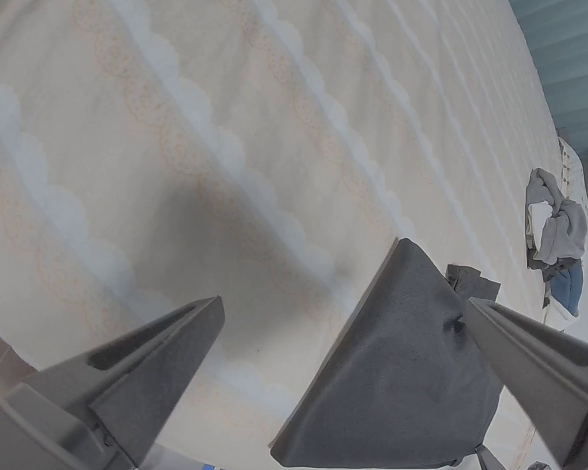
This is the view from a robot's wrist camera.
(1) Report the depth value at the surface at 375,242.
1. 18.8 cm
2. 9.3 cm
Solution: 1
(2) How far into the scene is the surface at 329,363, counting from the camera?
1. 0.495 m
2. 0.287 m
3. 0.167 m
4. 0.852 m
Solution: 3
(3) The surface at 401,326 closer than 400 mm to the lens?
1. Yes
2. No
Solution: 1
